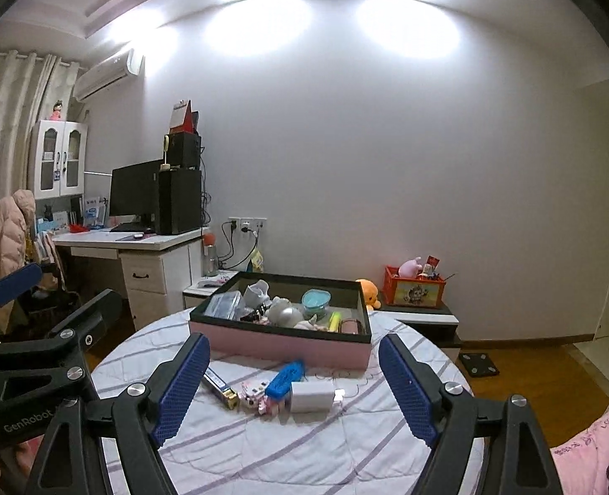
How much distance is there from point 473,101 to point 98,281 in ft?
11.06

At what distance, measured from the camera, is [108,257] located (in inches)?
43.35

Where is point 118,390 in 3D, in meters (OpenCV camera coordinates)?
(-0.239, 0.178, 0.229)

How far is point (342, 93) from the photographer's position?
131.0 centimetres

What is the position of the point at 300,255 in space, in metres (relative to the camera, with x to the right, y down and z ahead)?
(-0.021, 0.047, 1.526)

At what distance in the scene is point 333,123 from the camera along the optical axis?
1355 millimetres

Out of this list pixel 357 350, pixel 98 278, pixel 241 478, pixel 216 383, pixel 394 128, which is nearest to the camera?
pixel 241 478

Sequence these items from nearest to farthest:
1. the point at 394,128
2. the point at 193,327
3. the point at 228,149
the point at 193,327 → the point at 394,128 → the point at 228,149

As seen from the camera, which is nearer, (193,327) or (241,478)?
(241,478)

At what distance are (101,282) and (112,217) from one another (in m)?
0.73

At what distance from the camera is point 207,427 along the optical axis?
209 mm

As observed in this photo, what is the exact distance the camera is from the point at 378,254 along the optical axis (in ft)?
4.80

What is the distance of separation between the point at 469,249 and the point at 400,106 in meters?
0.96

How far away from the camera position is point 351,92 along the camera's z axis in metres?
1.30

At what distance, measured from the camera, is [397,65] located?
1222mm

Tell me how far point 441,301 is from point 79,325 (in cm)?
154.6

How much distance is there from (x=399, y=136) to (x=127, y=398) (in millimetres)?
1560

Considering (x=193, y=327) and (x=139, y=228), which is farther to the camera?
(x=139, y=228)

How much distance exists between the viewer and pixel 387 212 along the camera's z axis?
55.64 inches

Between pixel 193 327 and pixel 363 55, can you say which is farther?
pixel 363 55

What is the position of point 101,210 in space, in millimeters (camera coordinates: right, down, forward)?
(-1674, -350, 1639)

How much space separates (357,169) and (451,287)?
3.044 feet

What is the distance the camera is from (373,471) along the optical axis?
0.17 m
